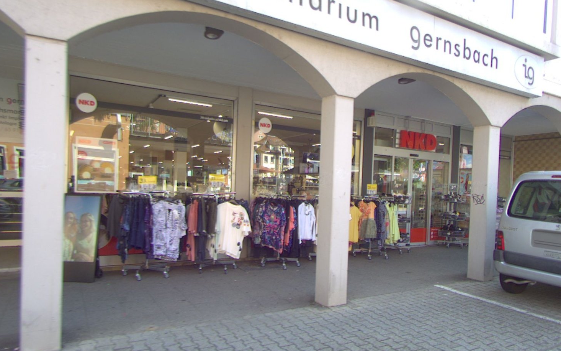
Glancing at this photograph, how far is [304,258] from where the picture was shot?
7.40m

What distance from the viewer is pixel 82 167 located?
19.7 ft

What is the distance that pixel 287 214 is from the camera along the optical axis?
6.64m

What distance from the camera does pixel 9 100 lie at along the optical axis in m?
7.31

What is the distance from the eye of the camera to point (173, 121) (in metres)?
10.6

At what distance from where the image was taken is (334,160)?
4.82 metres

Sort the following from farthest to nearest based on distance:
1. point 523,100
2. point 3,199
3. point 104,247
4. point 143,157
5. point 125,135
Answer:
point 143,157
point 125,135
point 3,199
point 523,100
point 104,247

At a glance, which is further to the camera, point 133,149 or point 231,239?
point 133,149

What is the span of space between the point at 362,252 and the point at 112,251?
5219 millimetres

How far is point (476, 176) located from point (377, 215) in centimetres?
204

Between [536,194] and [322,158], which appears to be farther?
[536,194]

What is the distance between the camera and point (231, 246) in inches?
242

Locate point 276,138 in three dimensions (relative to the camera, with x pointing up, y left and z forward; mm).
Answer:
(1183, 160, 12827)

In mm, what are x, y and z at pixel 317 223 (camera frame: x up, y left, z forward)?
(-599, -482, 4938)

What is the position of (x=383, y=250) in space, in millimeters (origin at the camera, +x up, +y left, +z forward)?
(-1678, -2371, 8752)

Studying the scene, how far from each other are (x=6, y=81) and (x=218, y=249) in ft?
17.7

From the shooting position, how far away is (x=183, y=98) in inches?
291

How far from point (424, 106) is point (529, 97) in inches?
88.6

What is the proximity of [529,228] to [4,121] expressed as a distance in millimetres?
9196

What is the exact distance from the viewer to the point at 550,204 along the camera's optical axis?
5573 mm

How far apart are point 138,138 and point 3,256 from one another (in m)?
9.71

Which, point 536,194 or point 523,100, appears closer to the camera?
point 536,194

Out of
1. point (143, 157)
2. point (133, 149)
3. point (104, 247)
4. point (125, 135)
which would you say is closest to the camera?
point (104, 247)
